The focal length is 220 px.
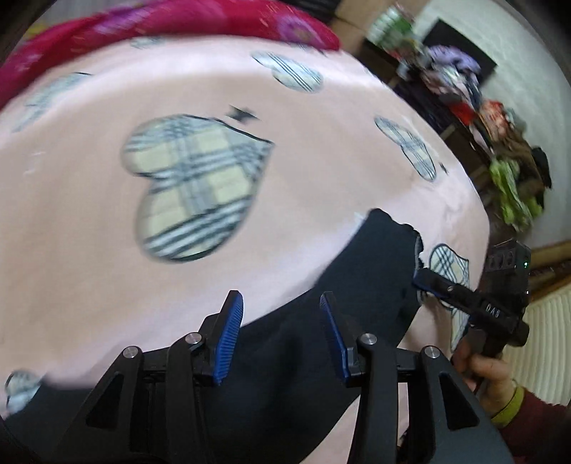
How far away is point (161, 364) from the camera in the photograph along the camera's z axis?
6.3 cm

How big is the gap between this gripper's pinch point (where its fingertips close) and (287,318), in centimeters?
6.9

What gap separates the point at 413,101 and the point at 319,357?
1.983 metres

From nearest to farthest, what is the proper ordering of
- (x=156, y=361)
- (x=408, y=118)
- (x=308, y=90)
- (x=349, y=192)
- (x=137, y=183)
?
1. (x=156, y=361)
2. (x=137, y=183)
3. (x=349, y=192)
4. (x=308, y=90)
5. (x=408, y=118)

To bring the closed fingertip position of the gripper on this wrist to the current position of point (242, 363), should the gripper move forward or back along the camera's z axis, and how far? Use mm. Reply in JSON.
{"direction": "forward", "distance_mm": 30}

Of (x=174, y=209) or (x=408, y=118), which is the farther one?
(x=408, y=118)

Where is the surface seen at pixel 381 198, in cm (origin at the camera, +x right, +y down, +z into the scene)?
(16.8, -7.0, 33.8)

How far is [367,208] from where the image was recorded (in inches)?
12.37

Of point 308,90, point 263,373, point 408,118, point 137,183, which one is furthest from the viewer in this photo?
point 408,118

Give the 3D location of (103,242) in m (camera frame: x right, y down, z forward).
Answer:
(-0.182, 0.002, 0.173)

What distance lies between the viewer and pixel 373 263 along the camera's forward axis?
0.799 ft

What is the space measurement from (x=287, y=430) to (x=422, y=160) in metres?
0.614

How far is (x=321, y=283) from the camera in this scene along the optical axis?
0.217 meters

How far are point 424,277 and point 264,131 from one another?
301mm

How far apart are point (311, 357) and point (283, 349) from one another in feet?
0.091

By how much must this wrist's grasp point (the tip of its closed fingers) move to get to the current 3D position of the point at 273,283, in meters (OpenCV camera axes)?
(-0.007, 0.009, 0.088)

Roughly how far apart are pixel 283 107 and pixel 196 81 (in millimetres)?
177

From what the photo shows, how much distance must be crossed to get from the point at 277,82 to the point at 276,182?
0.300m

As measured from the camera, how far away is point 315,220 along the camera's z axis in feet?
0.883

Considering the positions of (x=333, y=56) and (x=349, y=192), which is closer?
(x=349, y=192)

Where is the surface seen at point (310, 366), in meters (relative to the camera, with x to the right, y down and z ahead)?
(0.026, 0.111, 0.172)

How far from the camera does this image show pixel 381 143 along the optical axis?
0.424m

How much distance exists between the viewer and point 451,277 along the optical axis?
32.2cm

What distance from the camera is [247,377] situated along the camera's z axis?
0.155 metres

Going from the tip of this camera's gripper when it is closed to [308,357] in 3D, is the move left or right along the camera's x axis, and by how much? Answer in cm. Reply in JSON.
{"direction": "right", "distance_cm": 2.4}

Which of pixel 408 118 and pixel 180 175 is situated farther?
pixel 408 118

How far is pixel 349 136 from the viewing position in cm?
38.8
